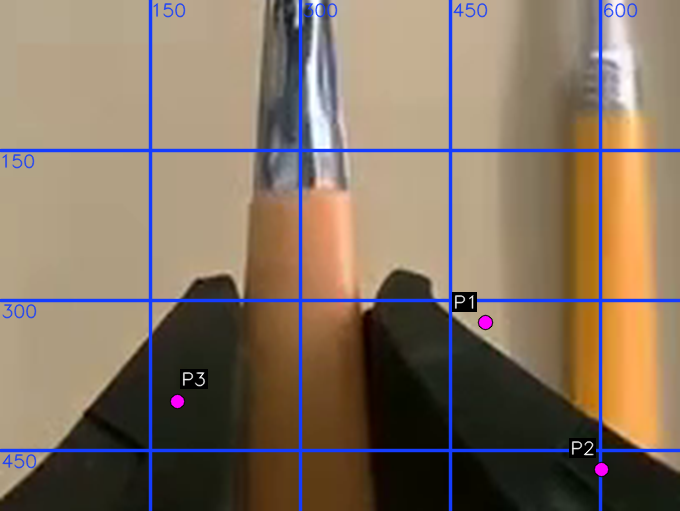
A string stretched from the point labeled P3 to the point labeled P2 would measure 29 millimeters.
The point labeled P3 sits 78 millimeters from the camera.
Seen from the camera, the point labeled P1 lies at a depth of 208 millimeters.
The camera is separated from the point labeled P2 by 72 millimeters.
